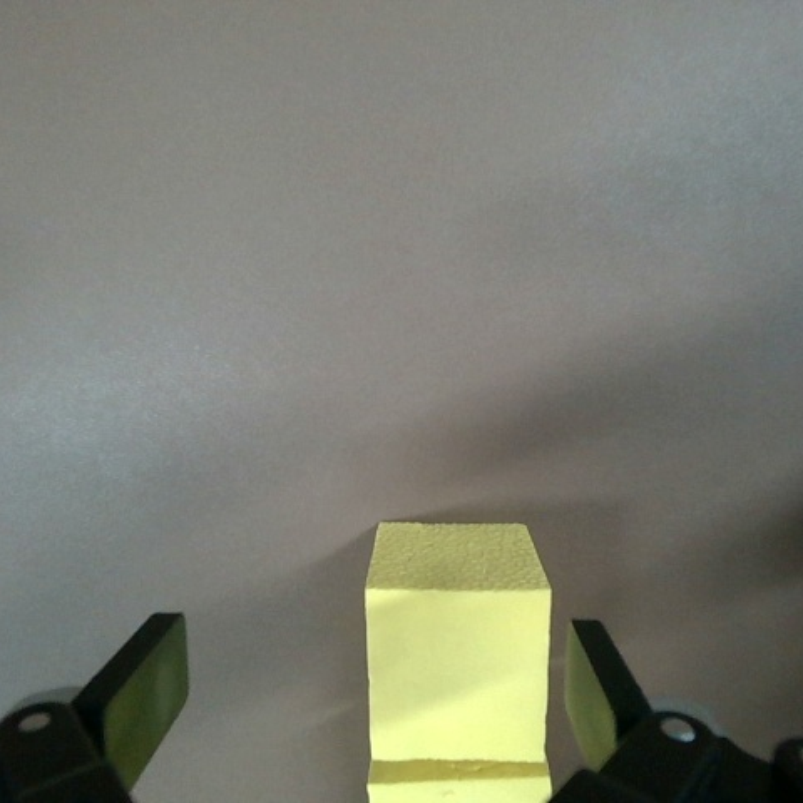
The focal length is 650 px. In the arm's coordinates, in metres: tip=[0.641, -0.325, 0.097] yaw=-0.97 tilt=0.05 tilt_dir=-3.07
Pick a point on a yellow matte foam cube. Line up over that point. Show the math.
Yellow matte foam cube: pixel (455, 593)
Spot straight below the gripper: (390, 578)
Gap right in the picture ≈ 0.021 m
Gap up in the picture ≈ -0.002 m
Picture right, in the arm's axes = (cos(yaw), sin(yaw)) = (cos(-0.97), sin(-0.97)) = (0.565, -0.825)
Picture up, in the arm's axes = (-sin(yaw), cos(yaw)) = (0.825, 0.565)
Move = gap right × picture right + gap up × picture up = 0.021 × (0.565, -0.825) + (-0.002) × (0.825, 0.565) = (0.010, -0.018) m
Target = tip + move = (0.641, -0.325) + (0.010, -0.018) = (0.651, -0.343) m
Distance to move = √(0.010² + (-0.018)²) = 0.021 m
Lined up to begin with (within 0.02 m)? 0.021 ≥ 0.02, so no
